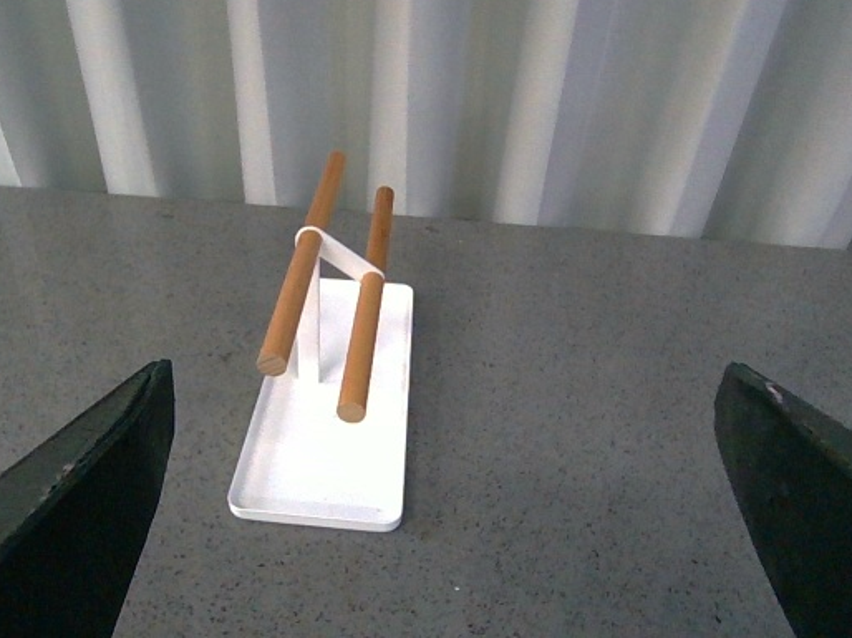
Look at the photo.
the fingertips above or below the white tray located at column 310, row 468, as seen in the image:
above
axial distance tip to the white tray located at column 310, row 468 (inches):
9
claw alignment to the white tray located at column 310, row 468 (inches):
left: 2 / down: 10
